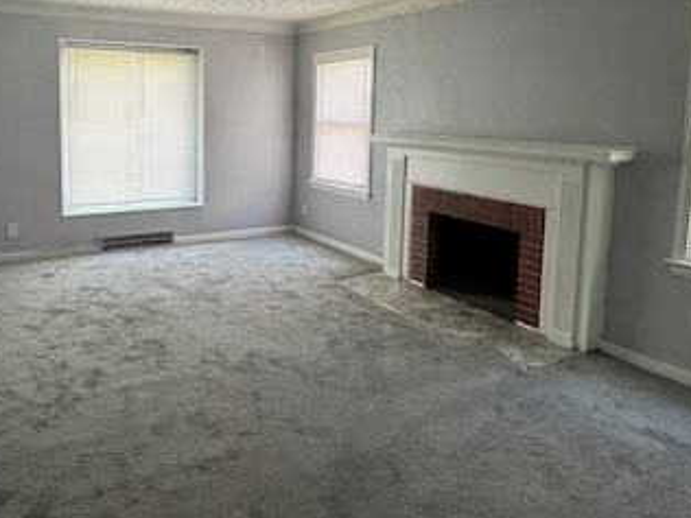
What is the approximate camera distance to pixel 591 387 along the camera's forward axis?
11.6ft

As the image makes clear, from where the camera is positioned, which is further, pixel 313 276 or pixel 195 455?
pixel 313 276

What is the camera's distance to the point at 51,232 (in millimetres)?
5209

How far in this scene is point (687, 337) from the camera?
3.65 m

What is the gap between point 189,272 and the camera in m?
5.07

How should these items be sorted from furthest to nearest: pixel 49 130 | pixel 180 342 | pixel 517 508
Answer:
pixel 49 130 → pixel 180 342 → pixel 517 508

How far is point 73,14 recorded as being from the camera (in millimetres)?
4759

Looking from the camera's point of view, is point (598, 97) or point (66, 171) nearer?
point (598, 97)

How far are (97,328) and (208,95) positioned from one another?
3090 mm

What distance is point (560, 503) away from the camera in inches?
101

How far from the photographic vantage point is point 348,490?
8.10ft

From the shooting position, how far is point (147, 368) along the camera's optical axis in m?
3.25

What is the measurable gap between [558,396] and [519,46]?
2347mm

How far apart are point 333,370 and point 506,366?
3.40 ft

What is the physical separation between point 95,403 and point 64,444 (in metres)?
0.35

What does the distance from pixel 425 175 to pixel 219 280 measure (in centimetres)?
195

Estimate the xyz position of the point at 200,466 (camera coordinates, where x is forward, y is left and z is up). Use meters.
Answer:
(2.49, 0.64, -0.86)

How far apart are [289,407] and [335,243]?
336 cm

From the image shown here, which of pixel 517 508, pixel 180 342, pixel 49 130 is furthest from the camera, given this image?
pixel 49 130

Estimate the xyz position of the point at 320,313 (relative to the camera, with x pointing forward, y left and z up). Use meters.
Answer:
(4.33, 0.23, -0.37)

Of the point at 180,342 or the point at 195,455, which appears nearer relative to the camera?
the point at 195,455

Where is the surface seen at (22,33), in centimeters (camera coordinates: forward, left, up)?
(459, 299, 207)

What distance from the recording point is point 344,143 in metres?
5.96
